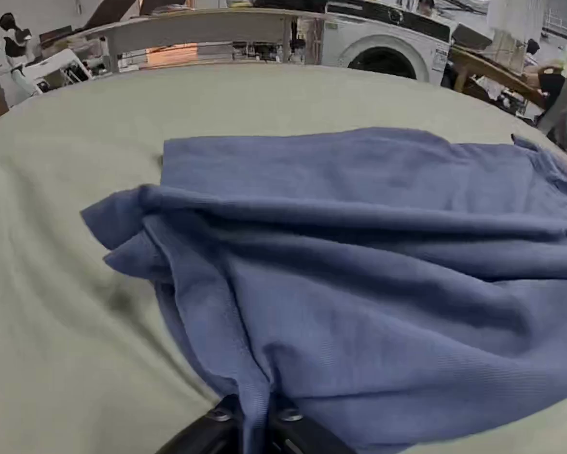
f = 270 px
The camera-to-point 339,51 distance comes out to 1.045 meters.
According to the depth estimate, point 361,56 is 1.067 meters from the camera.
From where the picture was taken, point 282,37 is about 0.947 meters away.
